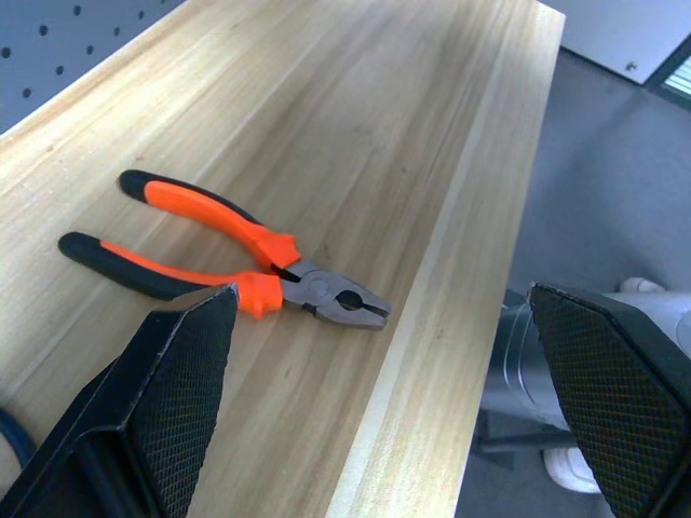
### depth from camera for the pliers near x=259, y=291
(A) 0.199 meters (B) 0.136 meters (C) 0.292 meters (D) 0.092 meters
(A) 0.199 meters

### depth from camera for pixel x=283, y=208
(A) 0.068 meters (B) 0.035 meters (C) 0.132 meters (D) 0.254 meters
(D) 0.254 meters

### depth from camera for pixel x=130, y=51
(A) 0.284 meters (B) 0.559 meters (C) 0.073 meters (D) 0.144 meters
(A) 0.284 meters

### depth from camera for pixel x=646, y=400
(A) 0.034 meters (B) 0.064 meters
(B) 0.064 meters

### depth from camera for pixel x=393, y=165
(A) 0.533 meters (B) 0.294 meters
(B) 0.294 meters

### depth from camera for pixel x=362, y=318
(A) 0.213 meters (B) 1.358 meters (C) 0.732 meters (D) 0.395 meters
(A) 0.213 meters

